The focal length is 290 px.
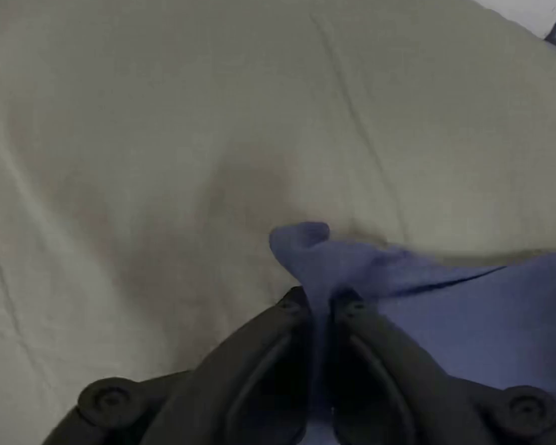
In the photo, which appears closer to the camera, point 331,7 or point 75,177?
point 75,177

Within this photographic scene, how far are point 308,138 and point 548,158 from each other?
31.2 centimetres

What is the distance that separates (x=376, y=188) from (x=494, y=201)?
0.12 m

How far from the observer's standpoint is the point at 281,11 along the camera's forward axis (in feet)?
0.91

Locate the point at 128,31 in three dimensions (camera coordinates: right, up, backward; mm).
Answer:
(-170, 190, -232)

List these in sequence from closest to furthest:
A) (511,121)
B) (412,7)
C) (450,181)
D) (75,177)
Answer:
1. (75,177)
2. (450,181)
3. (511,121)
4. (412,7)

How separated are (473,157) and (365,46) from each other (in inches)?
6.80

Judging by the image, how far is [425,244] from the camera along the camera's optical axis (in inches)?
6.89

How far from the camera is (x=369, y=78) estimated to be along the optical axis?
24.1cm

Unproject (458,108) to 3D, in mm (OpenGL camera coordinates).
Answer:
(191, 116, -243)

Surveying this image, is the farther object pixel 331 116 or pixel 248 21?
pixel 248 21

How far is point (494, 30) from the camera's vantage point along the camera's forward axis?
413 mm

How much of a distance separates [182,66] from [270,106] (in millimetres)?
92

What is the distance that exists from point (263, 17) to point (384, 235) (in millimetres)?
272

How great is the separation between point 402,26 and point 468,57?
4.47 inches

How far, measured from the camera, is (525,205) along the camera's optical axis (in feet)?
0.66

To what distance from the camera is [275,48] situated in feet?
0.79

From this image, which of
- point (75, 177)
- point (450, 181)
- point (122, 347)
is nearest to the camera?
point (122, 347)

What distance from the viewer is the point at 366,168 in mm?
195

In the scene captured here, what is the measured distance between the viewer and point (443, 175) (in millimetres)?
201

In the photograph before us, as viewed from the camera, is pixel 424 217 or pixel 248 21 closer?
pixel 424 217

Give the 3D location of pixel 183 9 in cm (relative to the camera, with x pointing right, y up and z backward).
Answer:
(-12.2, 23.8, -25.9)

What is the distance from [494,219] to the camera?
189 millimetres
